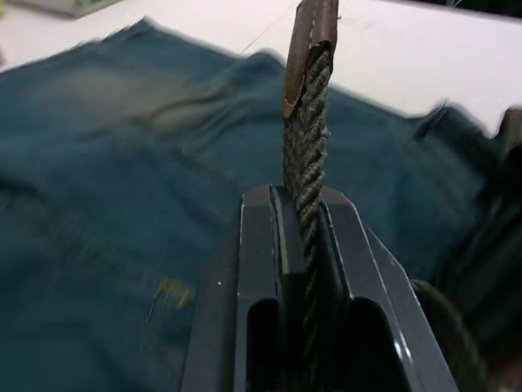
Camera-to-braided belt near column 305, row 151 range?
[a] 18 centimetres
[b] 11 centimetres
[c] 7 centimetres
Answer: c
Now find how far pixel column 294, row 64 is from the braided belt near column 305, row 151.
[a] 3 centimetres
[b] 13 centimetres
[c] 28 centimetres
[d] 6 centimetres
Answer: a
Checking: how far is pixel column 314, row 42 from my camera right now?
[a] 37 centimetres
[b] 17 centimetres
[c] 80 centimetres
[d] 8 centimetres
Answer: d
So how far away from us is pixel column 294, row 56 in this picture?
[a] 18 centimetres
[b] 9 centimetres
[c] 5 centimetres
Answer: b
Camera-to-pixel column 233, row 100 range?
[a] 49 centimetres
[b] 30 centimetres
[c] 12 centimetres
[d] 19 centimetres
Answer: b
